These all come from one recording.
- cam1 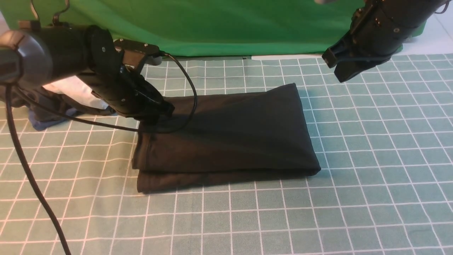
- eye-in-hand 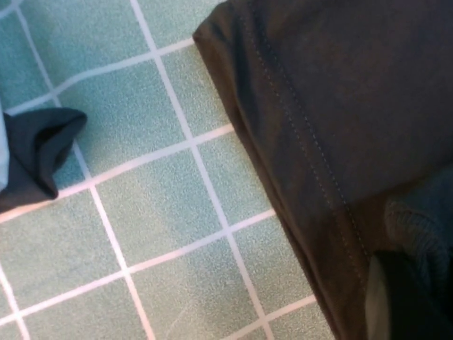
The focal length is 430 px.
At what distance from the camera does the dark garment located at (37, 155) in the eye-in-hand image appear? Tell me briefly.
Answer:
It's 16.1 cm away.
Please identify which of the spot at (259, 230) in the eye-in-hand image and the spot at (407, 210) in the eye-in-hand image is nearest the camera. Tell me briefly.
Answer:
The spot at (407, 210) in the eye-in-hand image, it seems.
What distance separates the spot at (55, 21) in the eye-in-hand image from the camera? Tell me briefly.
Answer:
Somewhere near 17.5 cm.
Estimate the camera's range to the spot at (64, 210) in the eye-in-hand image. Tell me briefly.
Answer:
That's 17.4 cm.
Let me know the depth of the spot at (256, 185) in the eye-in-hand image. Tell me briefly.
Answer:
It's roughly 17.0 cm from the lens.
